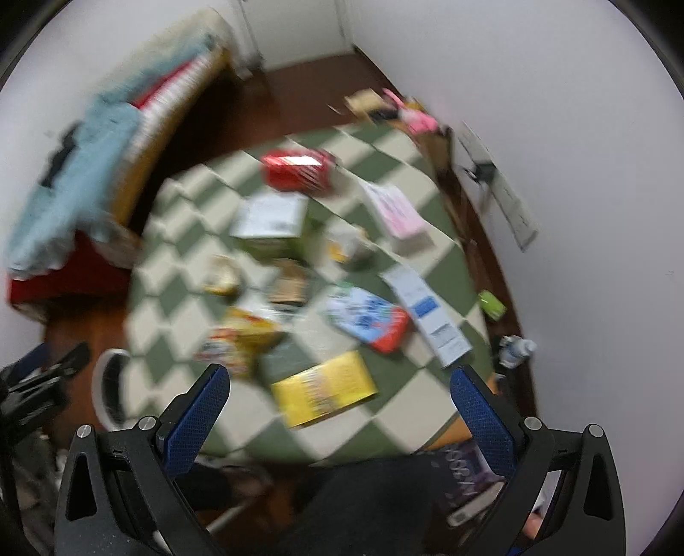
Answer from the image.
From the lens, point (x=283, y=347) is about 313 mm away.
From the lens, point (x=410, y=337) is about 297 mm away.
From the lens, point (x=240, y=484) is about 528 mm away.
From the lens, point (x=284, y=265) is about 335 mm away.
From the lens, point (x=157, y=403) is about 302 mm away.
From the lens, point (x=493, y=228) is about 662 mm away.
